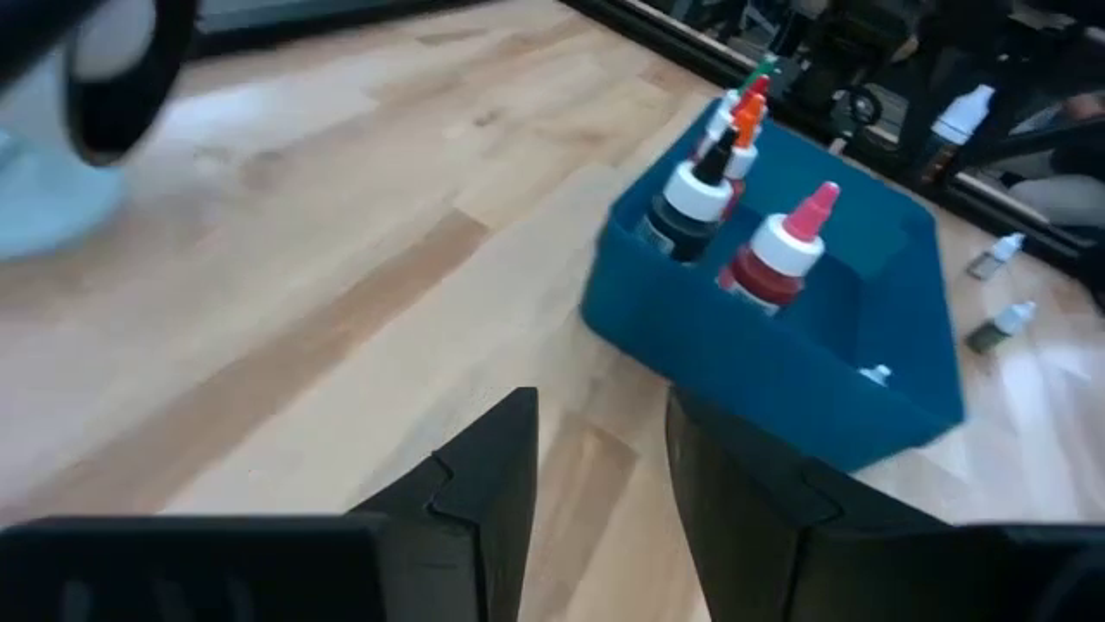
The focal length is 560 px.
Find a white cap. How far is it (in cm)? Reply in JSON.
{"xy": [700, 199], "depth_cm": 25.0}
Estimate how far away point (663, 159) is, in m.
0.325
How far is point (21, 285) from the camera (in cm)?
21.8
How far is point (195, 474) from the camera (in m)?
0.192
